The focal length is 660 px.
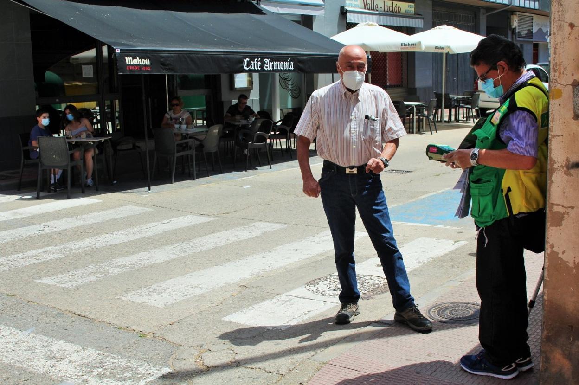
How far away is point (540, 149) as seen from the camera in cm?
362

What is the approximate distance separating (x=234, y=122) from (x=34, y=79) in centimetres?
445

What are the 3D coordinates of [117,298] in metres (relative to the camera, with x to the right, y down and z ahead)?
(-1.57, 0.97, 6.04)

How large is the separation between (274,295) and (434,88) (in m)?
23.6

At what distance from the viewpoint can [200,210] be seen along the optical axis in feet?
32.8

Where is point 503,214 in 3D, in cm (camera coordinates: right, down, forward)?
(119, 12, 368)

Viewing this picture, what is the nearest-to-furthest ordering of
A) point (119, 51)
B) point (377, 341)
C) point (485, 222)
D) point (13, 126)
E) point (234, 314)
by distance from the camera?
point (485, 222), point (377, 341), point (234, 314), point (119, 51), point (13, 126)

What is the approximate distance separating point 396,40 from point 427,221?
11.2 meters

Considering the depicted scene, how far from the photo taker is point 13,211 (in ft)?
32.9

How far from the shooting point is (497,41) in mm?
3754

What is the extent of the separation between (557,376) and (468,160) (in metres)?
1.22

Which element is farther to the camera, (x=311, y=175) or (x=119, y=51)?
(x=119, y=51)

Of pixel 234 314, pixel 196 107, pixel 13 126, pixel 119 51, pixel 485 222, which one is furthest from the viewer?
pixel 196 107

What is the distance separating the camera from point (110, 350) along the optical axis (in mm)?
4844

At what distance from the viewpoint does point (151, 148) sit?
631 inches

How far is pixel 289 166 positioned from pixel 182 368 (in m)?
9.99

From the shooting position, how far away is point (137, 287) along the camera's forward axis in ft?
20.8

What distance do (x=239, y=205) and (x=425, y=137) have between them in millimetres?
10022

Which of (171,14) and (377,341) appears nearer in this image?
(377,341)

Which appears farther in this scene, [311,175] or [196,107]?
[196,107]

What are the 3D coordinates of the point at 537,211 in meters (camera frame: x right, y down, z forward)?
(1.38, 0.11, 3.68)

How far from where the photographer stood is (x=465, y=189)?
160 inches

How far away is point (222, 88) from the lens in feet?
61.3
